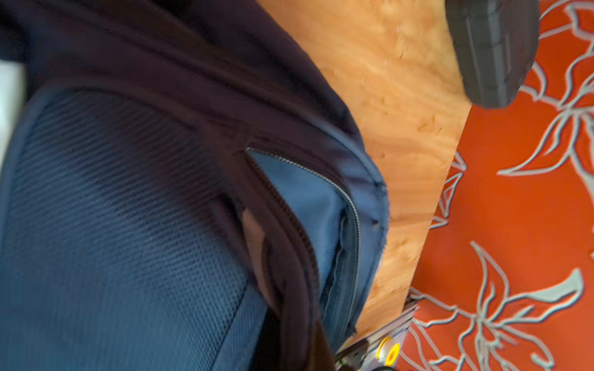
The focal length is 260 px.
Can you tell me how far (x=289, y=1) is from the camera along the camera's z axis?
23.1 cm

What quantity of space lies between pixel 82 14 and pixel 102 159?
0.168 ft

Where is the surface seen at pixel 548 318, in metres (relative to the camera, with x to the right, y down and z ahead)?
(0.485, 0.237, 0.544)

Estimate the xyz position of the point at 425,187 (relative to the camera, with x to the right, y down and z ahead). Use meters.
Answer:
(0.261, 0.001, 0.541)

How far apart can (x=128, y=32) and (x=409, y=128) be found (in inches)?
16.52

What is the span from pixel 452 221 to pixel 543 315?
21.9cm

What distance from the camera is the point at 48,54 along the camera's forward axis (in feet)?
0.294

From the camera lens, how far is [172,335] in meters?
0.119

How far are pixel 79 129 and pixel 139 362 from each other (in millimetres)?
99

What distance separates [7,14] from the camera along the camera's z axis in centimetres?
8.4

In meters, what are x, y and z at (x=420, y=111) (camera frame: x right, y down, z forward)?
(0.205, -0.117, 0.433)

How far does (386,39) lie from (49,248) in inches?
14.49

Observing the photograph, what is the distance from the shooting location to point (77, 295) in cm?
11.0

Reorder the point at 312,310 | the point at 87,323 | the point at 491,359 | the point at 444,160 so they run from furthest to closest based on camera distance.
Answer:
the point at 491,359 > the point at 444,160 > the point at 87,323 > the point at 312,310

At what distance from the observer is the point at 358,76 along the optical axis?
0.319 metres

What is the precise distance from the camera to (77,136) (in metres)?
0.091

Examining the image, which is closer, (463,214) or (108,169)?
(108,169)

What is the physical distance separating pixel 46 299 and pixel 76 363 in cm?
3.3

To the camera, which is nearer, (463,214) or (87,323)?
(87,323)

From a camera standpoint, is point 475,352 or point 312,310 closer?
point 312,310

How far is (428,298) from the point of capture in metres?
0.723

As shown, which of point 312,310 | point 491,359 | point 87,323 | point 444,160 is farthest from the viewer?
point 491,359

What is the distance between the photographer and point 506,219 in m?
0.582
